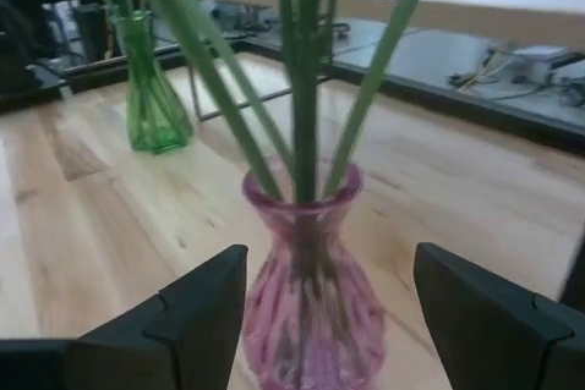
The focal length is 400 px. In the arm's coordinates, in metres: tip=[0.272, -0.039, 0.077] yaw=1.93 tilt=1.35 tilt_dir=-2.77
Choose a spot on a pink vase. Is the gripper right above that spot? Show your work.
Pink vase: pixel (312, 314)
Where the gripper would land: (332, 373)
Offset right in the picture ≈ -0.006 m
Offset up in the picture ≈ 0.011 m
Picture right, in the arm's axes = (cos(yaw), sin(yaw)) = (cos(1.93), sin(1.93)) = (-0.352, 0.936)
Picture up, in the arm's axes = (-sin(yaw), cos(yaw)) = (-0.936, -0.352)
Move = offset right × picture right + offset up × picture up = -0.006 × (-0.352, 0.936) + 0.011 × (-0.936, -0.352) = (-0.008, -0.009) m
Goal = tip + move = (0.272, -0.039) + (-0.008, -0.009) = (0.264, -0.048) m
Length of the move = √((-0.008)² + (-0.009)²) = 0.012 m
Lined up (within 0.02 m)? 0.012 < 0.02, so yes
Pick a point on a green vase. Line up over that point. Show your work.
Green vase: pixel (158, 120)
Where the gripper would land: (332, 373)
Offset right in the picture ≈ -0.153 m
Offset up in the picture ≈ 0.290 m
Picture right, in the arm's axes = (cos(yaw), sin(yaw)) = (cos(1.93), sin(1.93)) = (-0.352, 0.936)
Picture up, in the arm's axes = (-sin(yaw), cos(yaw)) = (-0.936, -0.352)
Move = offset right × picture right + offset up × picture up = -0.153 × (-0.352, 0.936) + 0.290 × (-0.936, -0.352) = (-0.218, -0.245) m
Goal = tip + move = (0.272, -0.039) + (-0.218, -0.245) = (0.054, -0.284) m
Length of the move = √((-0.218)² + (-0.245)²) = 0.328 m
Already lined up (within 0.02 m)? 0.328 ≥ 0.02, so no
